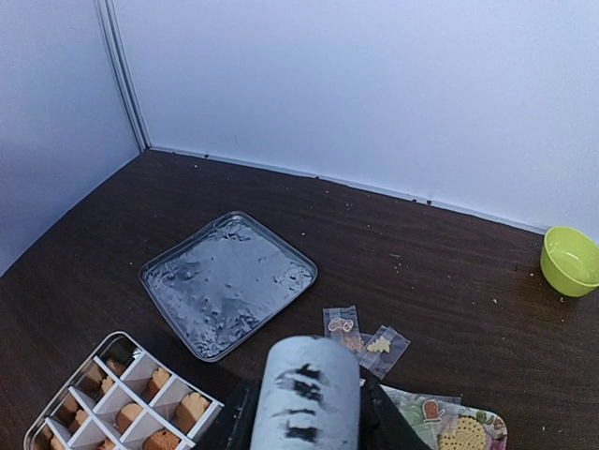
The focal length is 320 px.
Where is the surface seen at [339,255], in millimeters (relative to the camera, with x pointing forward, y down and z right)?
(423, 44, 47)

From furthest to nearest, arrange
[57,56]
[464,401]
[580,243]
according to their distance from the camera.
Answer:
1. [57,56]
2. [580,243]
3. [464,401]

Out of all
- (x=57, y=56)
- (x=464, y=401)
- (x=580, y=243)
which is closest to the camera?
(x=464, y=401)

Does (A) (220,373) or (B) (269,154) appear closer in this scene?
(A) (220,373)

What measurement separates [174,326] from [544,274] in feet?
1.596

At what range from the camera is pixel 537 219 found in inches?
17.18

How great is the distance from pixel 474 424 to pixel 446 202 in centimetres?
36.6

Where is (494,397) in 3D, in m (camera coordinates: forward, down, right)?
(0.254, 0.181, 0.198)

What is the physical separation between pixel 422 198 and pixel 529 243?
0.198 metres

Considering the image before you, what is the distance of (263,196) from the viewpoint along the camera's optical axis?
53.3cm

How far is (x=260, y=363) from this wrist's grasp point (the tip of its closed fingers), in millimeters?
245

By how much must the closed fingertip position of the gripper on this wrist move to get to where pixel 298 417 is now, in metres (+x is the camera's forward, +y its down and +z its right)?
(-0.034, -0.014, -0.003)

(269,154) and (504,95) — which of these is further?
(269,154)

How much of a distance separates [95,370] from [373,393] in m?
0.324

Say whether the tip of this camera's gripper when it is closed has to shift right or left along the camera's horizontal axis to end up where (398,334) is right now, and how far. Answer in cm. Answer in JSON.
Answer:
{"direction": "right", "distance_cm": 10.2}

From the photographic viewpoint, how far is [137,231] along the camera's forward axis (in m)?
0.486

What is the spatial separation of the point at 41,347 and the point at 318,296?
1.301 ft

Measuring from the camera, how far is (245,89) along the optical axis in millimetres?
536

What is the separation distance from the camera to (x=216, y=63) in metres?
0.522

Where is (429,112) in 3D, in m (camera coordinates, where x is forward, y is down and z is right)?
(0.427, -0.162, 0.185)

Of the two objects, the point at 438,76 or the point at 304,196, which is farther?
the point at 304,196

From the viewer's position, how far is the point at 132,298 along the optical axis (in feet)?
1.248

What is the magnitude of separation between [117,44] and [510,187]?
852mm

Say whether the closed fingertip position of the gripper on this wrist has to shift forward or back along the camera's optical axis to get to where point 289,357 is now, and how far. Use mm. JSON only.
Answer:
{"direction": "back", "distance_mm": 20}

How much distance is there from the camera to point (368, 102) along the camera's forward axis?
1.508 feet

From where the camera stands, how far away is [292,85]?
19.49 inches

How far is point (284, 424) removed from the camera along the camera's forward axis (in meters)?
0.057
